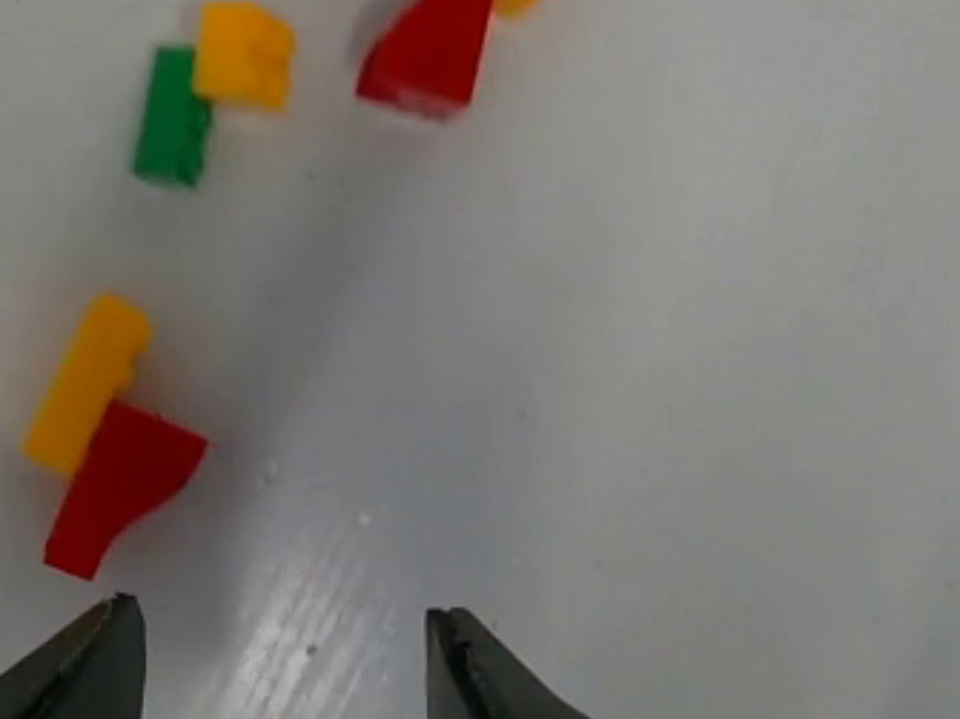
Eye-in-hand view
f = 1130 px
Q1. Does the green lego at [173, 138] fall inside the right half of the frame?
A1. No.

Q2. If this image were displayed normally, would the yellow brick at [110, 339] show up on the right or left half?
A2. Left.

Q3. If y coordinates were measured upward from the bottom edge of the photo, which of the green lego at [173, 138] or the yellow brick at [110, 339] would have the smaller y?
A3. The yellow brick.

